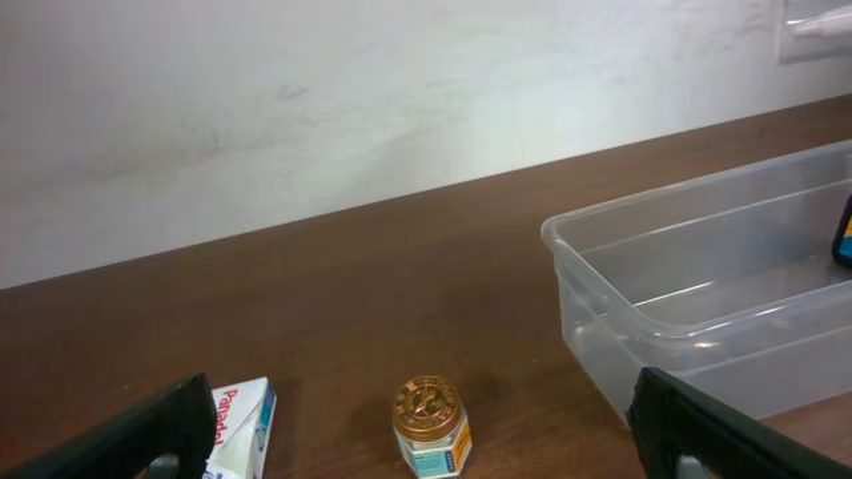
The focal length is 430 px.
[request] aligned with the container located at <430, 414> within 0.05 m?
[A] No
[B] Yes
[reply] [A] No
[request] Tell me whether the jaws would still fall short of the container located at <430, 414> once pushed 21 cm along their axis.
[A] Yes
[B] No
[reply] [B] No
